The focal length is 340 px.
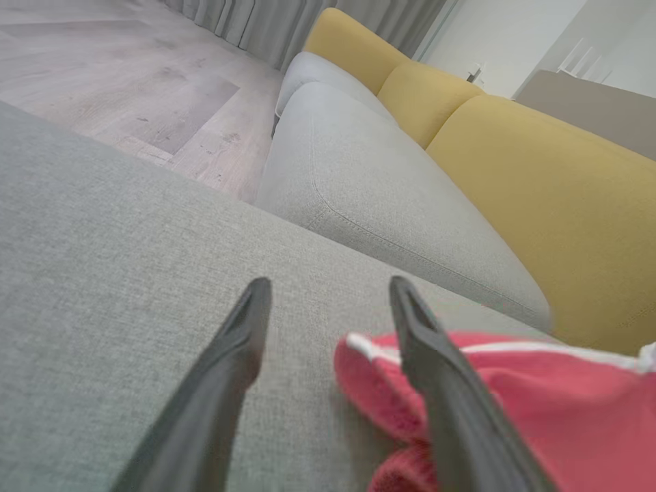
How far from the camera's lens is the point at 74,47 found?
1249mm

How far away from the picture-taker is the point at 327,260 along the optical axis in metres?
0.253

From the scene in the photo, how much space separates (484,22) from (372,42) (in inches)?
28.49

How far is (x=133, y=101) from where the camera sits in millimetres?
1157

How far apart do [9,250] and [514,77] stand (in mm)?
2031

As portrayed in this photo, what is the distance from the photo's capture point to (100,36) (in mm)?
1472

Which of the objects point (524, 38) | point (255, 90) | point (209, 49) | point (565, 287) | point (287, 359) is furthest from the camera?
point (209, 49)

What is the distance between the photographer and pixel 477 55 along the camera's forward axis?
6.825 ft

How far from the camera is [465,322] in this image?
0.289m

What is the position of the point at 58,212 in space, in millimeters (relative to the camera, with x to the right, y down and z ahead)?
(-128, -16, 156)

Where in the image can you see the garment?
[573, 411]

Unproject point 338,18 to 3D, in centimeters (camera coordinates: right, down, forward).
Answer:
(7.2, -152.7, 227.8)

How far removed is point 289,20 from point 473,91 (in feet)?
7.303

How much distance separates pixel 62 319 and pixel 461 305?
0.319m

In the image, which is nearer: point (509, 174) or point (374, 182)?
point (374, 182)

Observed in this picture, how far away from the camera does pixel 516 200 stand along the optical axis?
2.960 ft

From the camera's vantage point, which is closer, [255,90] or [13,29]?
[13,29]

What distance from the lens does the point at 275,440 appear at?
4.72 inches
